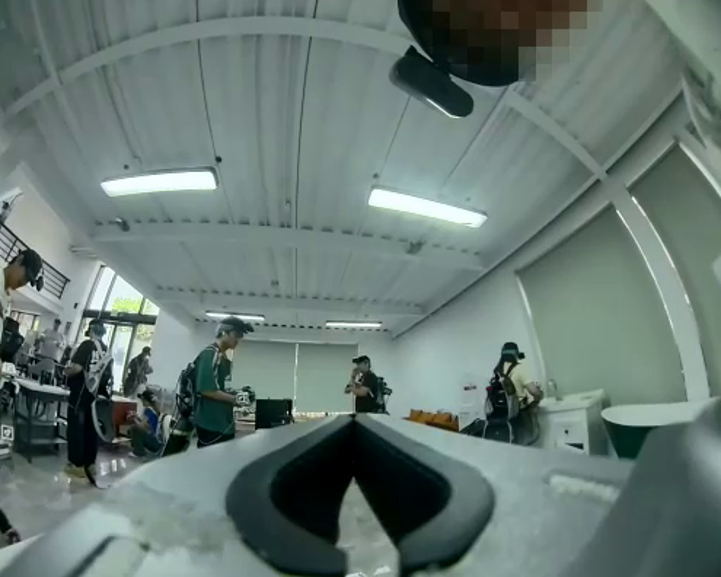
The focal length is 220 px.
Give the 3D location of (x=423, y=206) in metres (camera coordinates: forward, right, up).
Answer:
(1.759, 0.523, 0.687)

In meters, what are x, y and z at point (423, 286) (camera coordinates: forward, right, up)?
(3.664, 1.060, 0.041)

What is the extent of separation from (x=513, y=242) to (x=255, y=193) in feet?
9.679

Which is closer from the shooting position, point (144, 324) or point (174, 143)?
point (174, 143)

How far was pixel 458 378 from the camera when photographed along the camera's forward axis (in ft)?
10.758

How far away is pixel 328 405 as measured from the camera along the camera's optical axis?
433.8cm

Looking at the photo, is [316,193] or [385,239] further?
[385,239]

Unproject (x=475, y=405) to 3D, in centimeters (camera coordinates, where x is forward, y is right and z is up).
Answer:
(275.6, 169.1, -167.5)

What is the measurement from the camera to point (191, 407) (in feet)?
3.859

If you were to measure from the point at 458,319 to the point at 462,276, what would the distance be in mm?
747

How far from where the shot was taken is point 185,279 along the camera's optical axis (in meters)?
3.061

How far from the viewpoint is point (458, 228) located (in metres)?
2.447

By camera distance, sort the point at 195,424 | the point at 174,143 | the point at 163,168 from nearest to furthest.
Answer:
the point at 195,424 → the point at 174,143 → the point at 163,168

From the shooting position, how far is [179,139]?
1.257 m

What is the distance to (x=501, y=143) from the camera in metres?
1.508

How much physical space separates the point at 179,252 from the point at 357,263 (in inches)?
98.34

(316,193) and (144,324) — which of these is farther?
(144,324)

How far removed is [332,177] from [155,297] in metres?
3.893

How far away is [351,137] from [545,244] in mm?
2423

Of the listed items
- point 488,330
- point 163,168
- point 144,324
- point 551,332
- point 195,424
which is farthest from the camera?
point 144,324

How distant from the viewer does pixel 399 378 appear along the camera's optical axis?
476.6cm

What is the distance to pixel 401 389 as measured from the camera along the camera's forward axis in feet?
15.317

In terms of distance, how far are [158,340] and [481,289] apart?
6.663 metres
